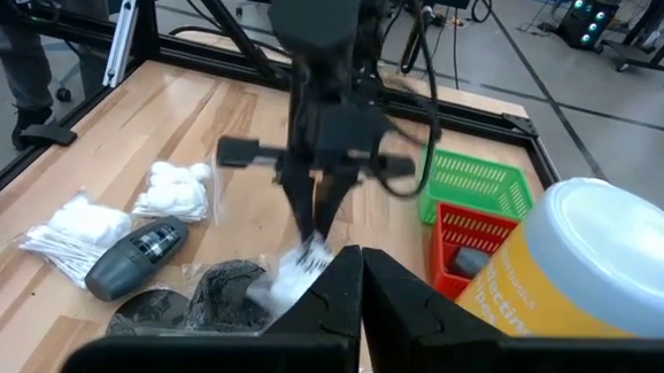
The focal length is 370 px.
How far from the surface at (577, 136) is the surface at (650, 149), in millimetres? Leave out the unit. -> 657
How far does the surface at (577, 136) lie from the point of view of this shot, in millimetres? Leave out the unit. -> 2938
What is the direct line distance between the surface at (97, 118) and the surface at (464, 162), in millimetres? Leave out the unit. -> 539
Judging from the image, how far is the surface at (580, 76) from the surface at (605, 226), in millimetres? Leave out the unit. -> 4605
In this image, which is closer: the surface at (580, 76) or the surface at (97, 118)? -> surface at (97, 118)
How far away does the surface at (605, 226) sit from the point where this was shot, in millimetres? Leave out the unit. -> 229
